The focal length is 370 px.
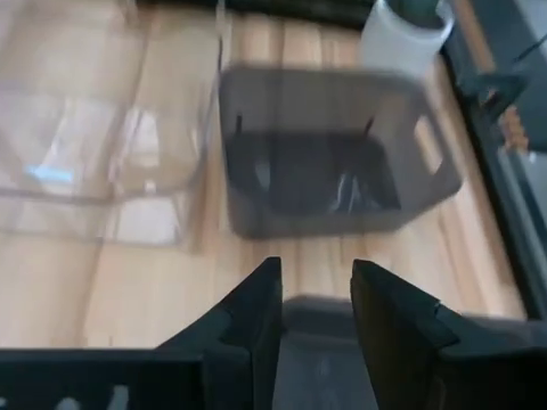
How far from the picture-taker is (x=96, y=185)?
1.088 ft

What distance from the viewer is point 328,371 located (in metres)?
0.290

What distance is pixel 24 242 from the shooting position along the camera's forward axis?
0.297 m

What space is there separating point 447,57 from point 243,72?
0.330 metres

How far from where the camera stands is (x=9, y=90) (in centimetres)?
36.1

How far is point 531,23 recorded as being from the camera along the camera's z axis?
7.154 ft

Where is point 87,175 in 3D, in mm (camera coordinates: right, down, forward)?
(-166, -26, 334)

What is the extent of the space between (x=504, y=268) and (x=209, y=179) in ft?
1.030

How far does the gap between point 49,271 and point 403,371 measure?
296 mm

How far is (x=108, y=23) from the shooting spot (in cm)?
42.8

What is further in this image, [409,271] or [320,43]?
[320,43]

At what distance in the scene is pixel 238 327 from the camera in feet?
0.211

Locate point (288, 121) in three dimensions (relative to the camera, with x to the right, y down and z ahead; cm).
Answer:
(1.7, -8.9, 39.2)

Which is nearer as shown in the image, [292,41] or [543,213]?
[292,41]

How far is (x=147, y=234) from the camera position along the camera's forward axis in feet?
1.043

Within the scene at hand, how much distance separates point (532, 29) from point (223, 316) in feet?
9.274

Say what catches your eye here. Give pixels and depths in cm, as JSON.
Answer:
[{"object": "basket", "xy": [312, 349], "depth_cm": 29.6}]

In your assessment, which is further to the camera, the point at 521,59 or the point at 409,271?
the point at 521,59
